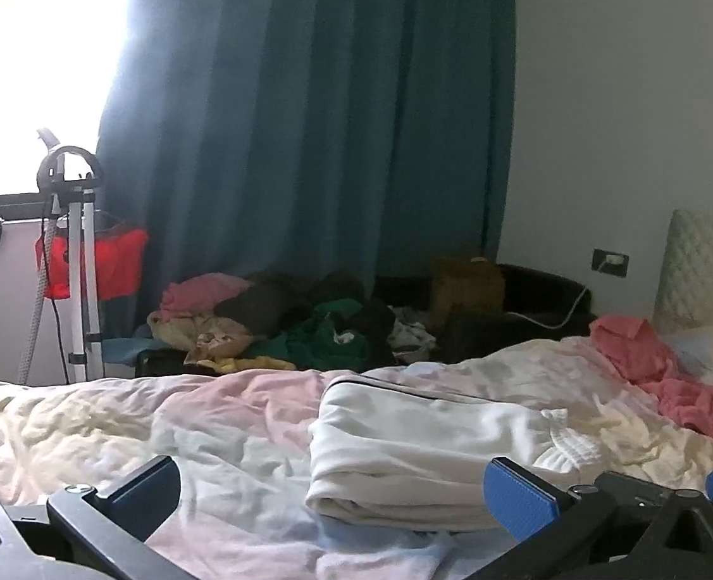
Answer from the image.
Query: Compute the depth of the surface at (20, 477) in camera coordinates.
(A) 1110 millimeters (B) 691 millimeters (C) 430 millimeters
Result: (C) 430 millimeters
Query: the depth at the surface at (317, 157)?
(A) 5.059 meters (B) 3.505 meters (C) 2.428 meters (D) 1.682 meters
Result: (D) 1.682 meters
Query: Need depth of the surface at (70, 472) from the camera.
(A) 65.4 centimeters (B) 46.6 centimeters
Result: (B) 46.6 centimeters
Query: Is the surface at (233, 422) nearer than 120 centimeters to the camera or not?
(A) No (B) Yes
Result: (B) Yes
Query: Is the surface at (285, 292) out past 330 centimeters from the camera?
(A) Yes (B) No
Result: (B) No
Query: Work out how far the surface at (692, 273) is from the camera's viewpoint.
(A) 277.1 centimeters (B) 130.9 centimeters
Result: (B) 130.9 centimeters
